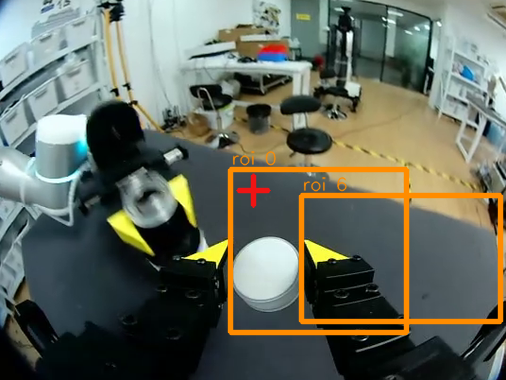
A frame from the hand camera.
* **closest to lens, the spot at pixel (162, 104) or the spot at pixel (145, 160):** the spot at pixel (145, 160)
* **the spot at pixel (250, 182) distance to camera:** 41 cm
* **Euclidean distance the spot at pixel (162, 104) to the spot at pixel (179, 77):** 46 cm
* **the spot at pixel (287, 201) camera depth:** 37 cm
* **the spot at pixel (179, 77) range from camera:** 230 cm
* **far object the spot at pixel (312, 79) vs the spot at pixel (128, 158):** the spot at pixel (312, 79)
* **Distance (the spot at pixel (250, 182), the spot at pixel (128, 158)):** 26 cm
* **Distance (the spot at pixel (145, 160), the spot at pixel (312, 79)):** 441 cm
